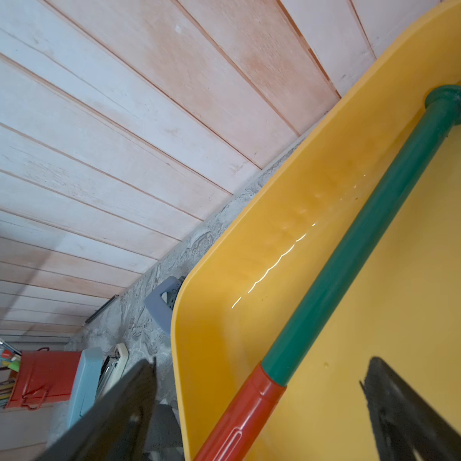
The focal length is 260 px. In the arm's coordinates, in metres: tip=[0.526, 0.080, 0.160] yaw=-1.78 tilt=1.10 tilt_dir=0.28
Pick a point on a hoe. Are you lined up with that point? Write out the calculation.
Hoe: at (345, 256)
Where the gripper would land if it went straight down: (392, 368)
Gap right in the picture: about -0.001 m
Gap up in the picture: about 0.066 m
Picture right, in the arm's axes = (cos(yaw), sin(yaw)) = (cos(-1.78), sin(-1.78)) = (-0.208, -0.978)
Picture up, in the arm's axes = (-sin(yaw), cos(yaw)) = (0.978, -0.208)
Move = gap right * picture right + gap up * picture up = -0.001 * (-0.208, -0.978) + 0.066 * (0.978, -0.208) = (0.065, -0.013) m
New position = tip + move = (0.526, 0.080) + (0.065, -0.013) = (0.591, 0.067) m
Length of the move = sqrt(0.065^2 + (-0.013)^2) = 0.066 m
Lined up (within 0.02 m)? 0.066 >= 0.02, so no
